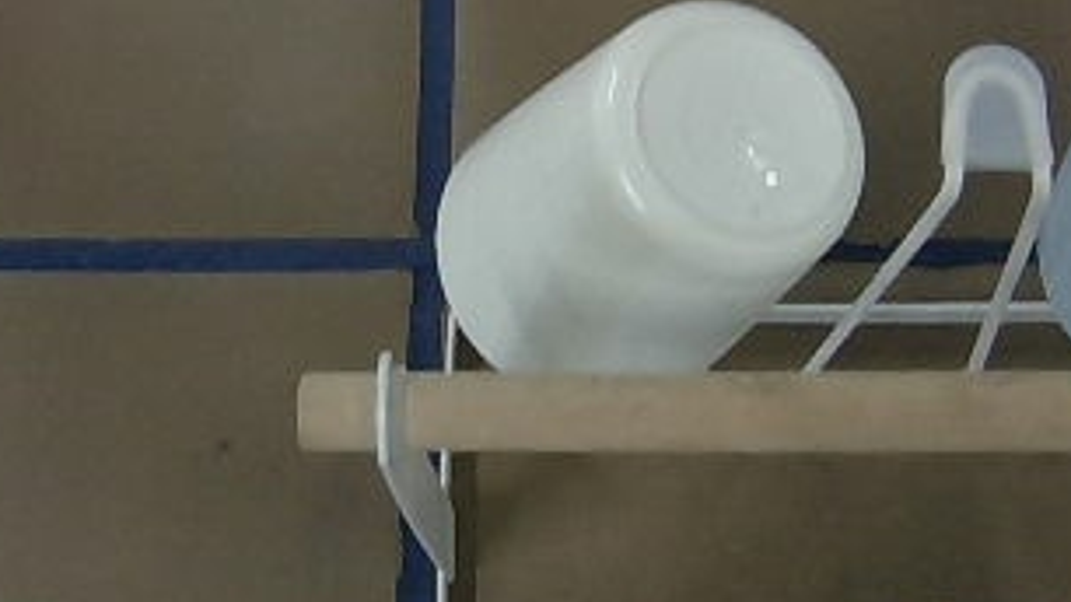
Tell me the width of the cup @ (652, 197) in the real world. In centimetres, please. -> 6.2 cm
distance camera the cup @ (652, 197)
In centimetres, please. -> 30.2 cm
